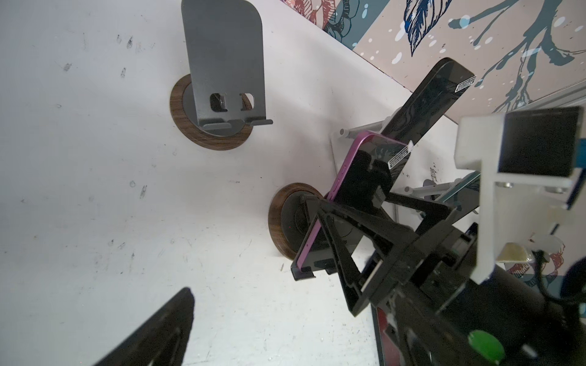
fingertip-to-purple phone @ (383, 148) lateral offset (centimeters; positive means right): 7.6
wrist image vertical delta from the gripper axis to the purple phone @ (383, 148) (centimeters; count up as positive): 3.2
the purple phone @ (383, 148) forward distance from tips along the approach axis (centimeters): 10.1
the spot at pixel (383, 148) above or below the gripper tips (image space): above
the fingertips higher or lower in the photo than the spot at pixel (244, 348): higher
